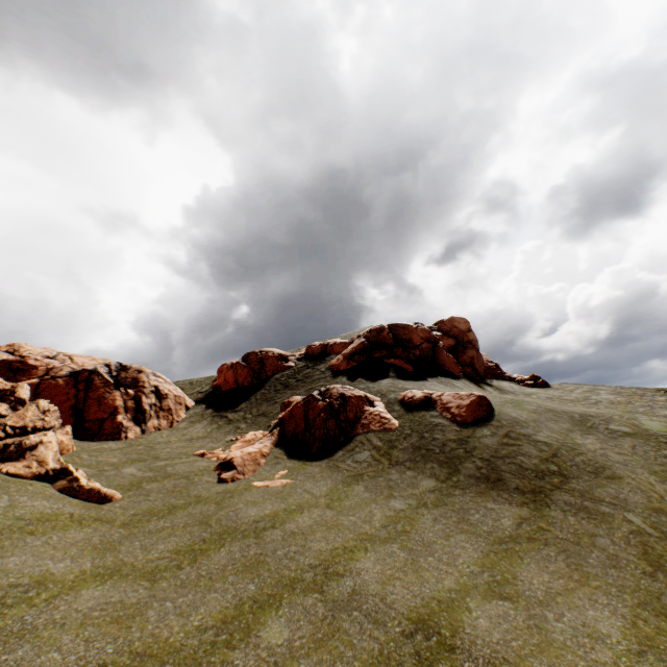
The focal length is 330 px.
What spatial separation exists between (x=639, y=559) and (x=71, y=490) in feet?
59.9

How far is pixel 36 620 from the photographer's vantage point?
682cm

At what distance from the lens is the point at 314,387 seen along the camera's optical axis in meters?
25.6

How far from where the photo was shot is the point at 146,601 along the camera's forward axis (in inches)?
307

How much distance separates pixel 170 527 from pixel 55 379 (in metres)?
17.2

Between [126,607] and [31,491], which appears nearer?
[126,607]

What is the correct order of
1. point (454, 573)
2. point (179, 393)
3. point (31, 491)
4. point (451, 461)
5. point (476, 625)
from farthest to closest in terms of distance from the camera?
point (179, 393) → point (451, 461) → point (31, 491) → point (454, 573) → point (476, 625)

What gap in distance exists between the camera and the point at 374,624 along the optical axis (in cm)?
709

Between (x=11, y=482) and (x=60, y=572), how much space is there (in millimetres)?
5659

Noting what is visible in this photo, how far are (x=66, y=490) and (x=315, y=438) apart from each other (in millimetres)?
10680

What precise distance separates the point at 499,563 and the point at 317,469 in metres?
8.48

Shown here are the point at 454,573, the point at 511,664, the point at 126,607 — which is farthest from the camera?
the point at 454,573

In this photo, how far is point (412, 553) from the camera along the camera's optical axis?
31.7 ft

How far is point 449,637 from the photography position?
662cm

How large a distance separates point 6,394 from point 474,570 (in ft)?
68.3

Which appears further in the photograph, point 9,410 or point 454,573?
point 9,410

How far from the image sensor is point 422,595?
7.88 metres

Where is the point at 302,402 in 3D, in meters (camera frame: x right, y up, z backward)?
(-1.93, -4.35, -20.92)

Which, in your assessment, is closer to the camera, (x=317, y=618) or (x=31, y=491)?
(x=317, y=618)

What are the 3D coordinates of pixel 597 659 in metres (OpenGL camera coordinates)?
(5.00, -6.16, -6.31)

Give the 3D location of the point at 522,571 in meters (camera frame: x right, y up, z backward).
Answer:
(5.02, -6.32, -8.85)

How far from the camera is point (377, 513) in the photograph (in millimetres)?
11945

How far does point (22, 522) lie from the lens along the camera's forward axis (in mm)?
9867
